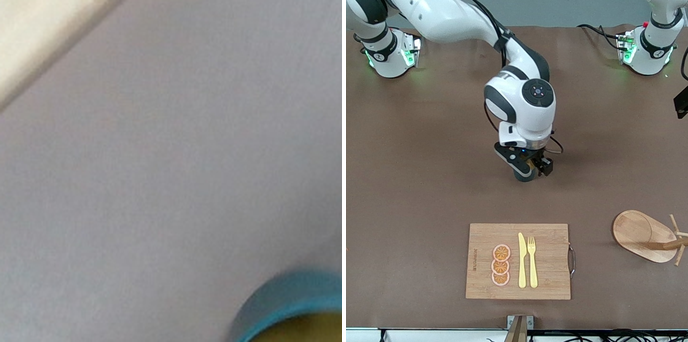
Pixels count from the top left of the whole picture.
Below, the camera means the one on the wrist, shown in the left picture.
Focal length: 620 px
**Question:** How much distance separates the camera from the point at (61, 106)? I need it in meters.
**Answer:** 0.311 m.

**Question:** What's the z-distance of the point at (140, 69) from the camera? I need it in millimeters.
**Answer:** 305 mm.

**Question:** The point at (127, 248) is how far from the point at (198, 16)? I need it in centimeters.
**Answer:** 11.8 cm.

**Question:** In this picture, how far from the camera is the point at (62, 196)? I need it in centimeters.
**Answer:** 31.1 cm.

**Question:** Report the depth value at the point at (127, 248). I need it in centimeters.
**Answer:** 30.6 cm.

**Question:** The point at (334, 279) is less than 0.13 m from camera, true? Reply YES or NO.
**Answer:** NO.

